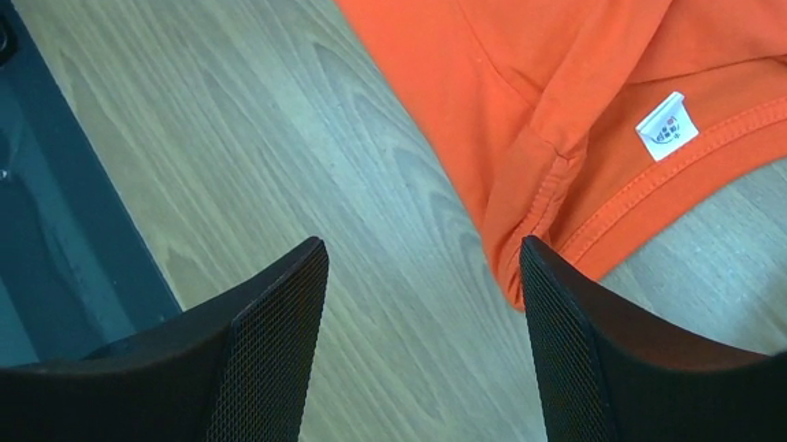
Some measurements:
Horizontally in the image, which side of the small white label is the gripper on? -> left
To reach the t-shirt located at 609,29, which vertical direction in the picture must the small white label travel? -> up
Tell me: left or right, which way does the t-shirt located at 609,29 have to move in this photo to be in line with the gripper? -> left
